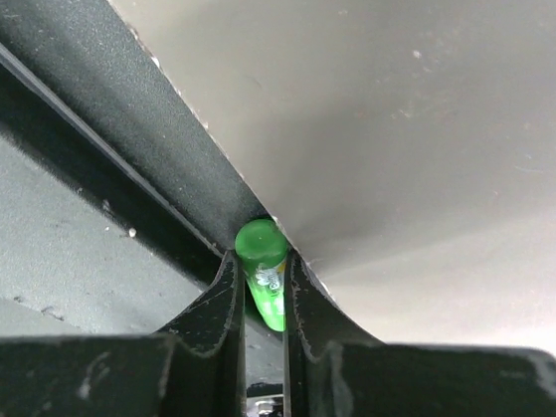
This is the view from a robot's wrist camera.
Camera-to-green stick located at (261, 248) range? Approximately 128 millimetres
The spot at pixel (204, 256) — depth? Approximately 148 millimetres
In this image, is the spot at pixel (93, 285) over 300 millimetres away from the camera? No
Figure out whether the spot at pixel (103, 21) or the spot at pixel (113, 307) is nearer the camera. The spot at pixel (103, 21)
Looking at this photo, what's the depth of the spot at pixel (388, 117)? Approximately 84 millimetres
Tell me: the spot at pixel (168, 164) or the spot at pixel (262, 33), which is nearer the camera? The spot at pixel (262, 33)
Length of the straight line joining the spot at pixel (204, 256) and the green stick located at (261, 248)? Approximately 30 millimetres
